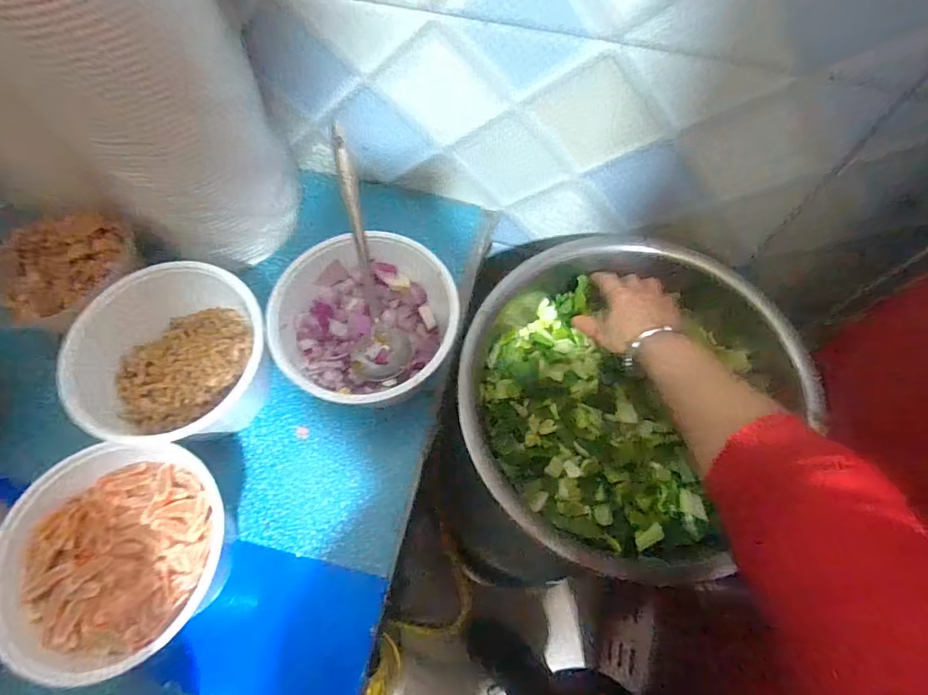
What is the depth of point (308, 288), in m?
0.44
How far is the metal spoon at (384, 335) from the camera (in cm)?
48.2
